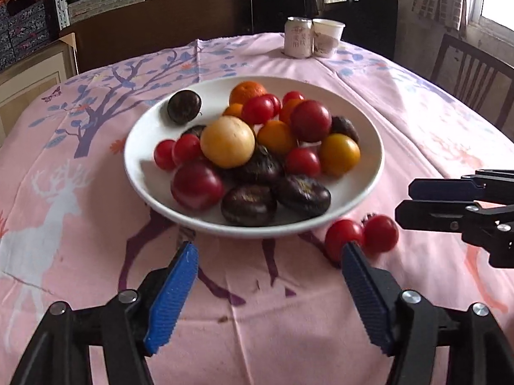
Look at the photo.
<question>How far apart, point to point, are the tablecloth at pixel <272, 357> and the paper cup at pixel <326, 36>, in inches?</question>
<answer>22.8 in</answer>
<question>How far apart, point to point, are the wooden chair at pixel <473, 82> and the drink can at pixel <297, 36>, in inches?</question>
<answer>28.4 in</answer>
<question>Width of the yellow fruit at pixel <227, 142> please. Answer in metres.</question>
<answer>0.042 m</answer>
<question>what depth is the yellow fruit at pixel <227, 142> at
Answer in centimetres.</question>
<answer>18.4 cm</answer>
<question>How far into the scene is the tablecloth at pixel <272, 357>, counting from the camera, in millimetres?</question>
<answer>130 mm</answer>
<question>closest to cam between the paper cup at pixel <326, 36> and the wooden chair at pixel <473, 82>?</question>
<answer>The paper cup</answer>
